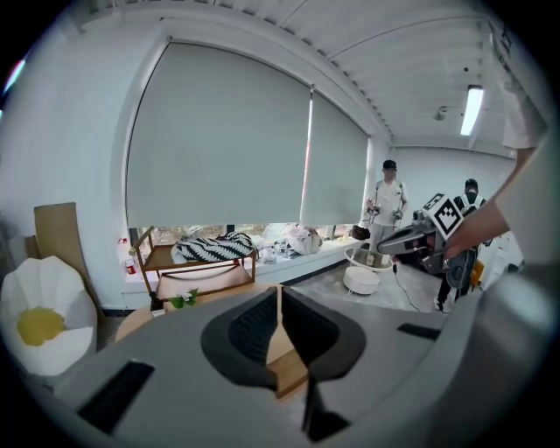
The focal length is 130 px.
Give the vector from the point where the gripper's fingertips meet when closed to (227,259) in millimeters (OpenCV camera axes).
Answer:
(-305, 142, 586)

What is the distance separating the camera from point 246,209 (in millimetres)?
1232

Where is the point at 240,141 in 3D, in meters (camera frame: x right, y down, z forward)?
(-0.358, -0.743, 1.040)

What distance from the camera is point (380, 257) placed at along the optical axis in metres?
1.385

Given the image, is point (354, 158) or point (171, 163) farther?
point (354, 158)

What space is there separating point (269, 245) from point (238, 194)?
26.40 inches

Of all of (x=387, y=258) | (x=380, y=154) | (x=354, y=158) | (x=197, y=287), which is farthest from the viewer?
(x=380, y=154)

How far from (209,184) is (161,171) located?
40.4 centimetres

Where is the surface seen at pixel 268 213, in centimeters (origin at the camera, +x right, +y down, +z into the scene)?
(-12.7, -11.9, 136.9)

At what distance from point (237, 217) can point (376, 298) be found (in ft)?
6.210

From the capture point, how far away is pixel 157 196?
0.801 m

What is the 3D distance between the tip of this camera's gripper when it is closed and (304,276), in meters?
1.717

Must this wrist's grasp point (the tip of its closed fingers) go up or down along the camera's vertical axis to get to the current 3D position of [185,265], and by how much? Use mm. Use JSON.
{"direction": "down", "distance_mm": 168}

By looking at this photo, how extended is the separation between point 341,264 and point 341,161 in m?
1.737

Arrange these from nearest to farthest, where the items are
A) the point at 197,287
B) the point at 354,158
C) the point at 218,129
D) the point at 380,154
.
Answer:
1. the point at 197,287
2. the point at 218,129
3. the point at 354,158
4. the point at 380,154

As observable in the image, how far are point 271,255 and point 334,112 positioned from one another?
2.200 m

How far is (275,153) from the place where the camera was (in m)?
1.247

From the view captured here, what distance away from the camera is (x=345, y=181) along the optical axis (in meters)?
1.983

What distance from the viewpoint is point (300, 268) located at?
1.574 m

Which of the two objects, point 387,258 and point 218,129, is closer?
point 218,129

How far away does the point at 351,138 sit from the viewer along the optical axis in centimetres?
187.6

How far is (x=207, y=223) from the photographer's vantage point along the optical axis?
1.070 meters

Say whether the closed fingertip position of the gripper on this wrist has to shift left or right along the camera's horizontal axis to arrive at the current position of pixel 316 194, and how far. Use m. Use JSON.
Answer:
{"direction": "right", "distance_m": 0.464}

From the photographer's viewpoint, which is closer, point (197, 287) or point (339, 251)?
point (197, 287)

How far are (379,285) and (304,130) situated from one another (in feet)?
7.639

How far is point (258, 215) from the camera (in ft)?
4.314

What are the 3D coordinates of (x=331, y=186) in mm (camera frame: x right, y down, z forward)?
(738, -548, 1814)
